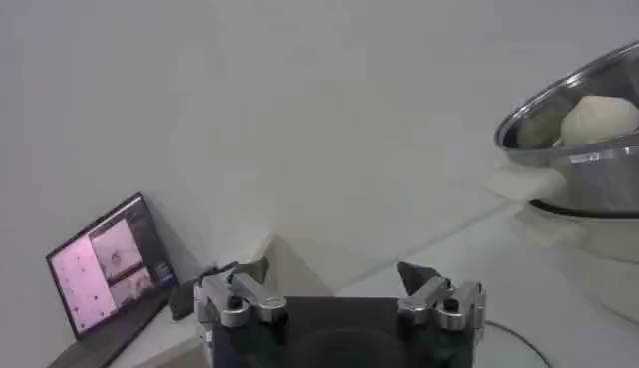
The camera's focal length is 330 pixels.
Q1. Is pixel [570, 28] less than 41 cm away from where the picture was taken? Yes or no?
A1. no

Q2. How far off is pixel [398, 88] from whoever took this picture? Use centimetres. Number only.
A2. 65.3

Q3. What's the range from the camera to pixel [583, 119]? Use centimetres. Number only.
A3. 39.5

Q4. Which is at a greater distance from the camera, pixel [616, 91] or pixel [137, 70]?
A4. pixel [137, 70]

